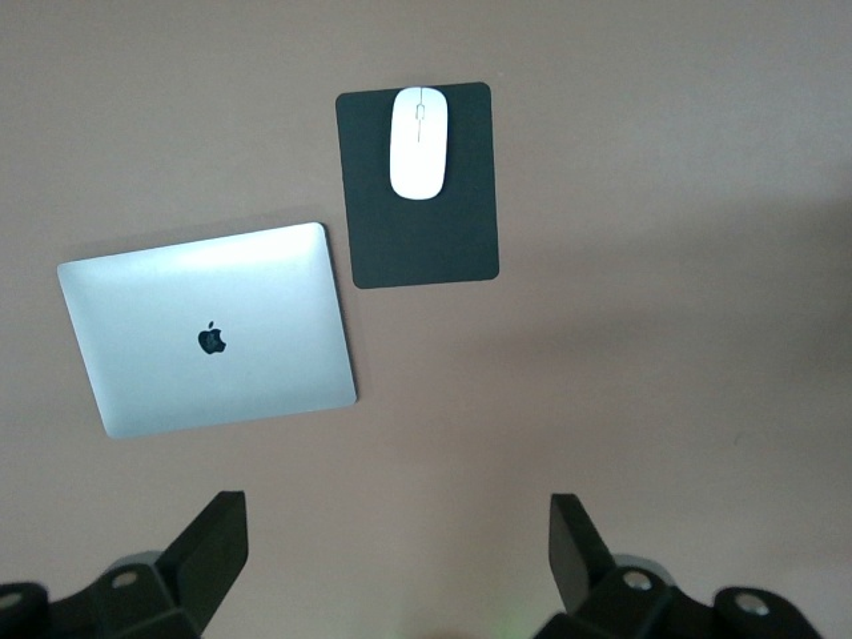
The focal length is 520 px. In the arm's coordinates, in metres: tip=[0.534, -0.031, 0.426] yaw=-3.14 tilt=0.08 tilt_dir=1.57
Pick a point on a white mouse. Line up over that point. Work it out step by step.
White mouse: pixel (418, 123)
Where the gripper would land: (421, 315)
Gap right in the image ≈ 0.001 m
Gap up in the image ≈ 0.203 m
Image right, in the arm's axes = (cos(yaw), sin(yaw)) = (cos(-3.14), sin(-3.14)) = (-1.000, -0.002)
Image up, in the arm's axes = (-sin(yaw), cos(yaw)) = (0.002, -1.000)
Move = gap right × image right + gap up × image up = 0.001 × (-1.000, -0.002) + 0.203 × (0.002, -1.000) = (-0.001, -0.203) m
Goal = tip + move = (0.534, -0.031) + (-0.001, -0.203) = (0.533, -0.234) m
Distance to move = √((-0.001)² + (-0.203)²) = 0.203 m
Lined up before moving (within 0.02 m)? 0.203 ≥ 0.02, so no
